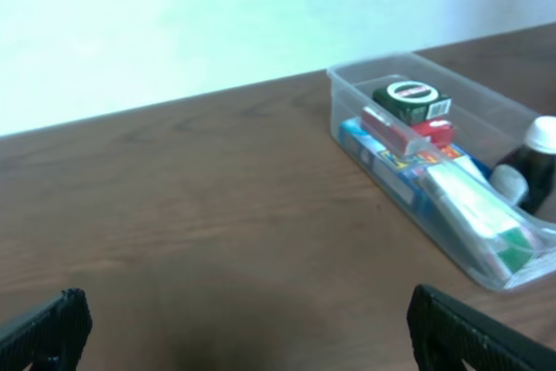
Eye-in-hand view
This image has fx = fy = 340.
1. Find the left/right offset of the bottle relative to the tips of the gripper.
Right by 26.4 cm.
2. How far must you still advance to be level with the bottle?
21.3 cm.
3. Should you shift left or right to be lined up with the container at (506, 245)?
Right.
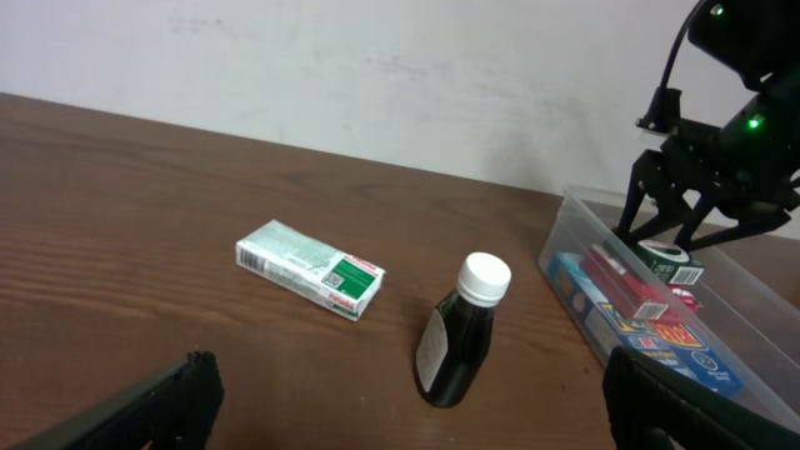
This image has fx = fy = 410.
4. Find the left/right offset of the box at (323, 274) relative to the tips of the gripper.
Left by 6.5 cm.
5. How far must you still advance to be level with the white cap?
13.4 cm.
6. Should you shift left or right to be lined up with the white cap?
Right.
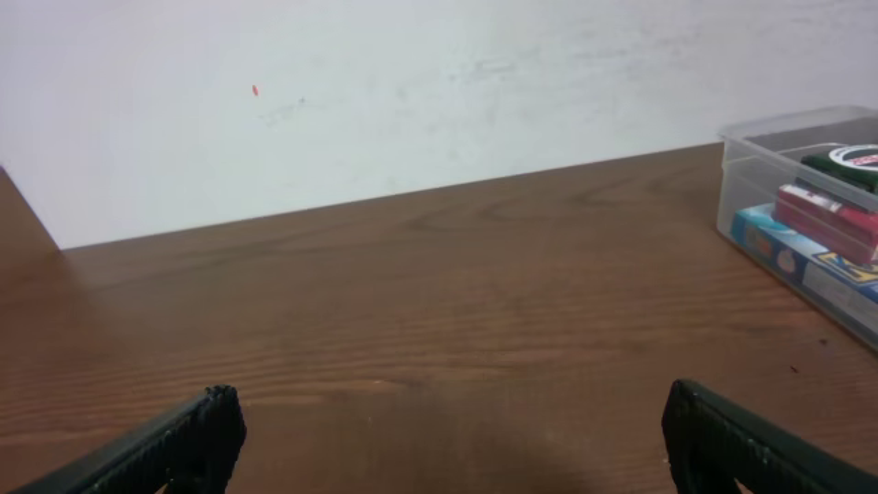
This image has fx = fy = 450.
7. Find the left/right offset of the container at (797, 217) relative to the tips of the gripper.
Right by 28.4 cm.
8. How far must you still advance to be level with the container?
25.7 cm.
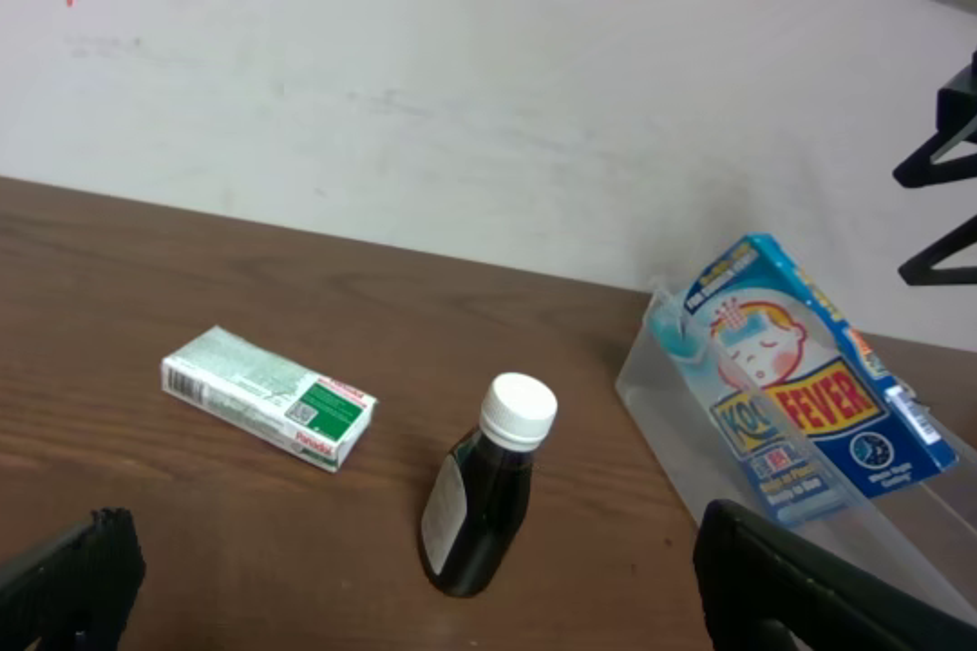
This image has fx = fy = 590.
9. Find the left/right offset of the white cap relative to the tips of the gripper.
Right by 4.8 cm.
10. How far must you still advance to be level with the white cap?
13.3 cm.
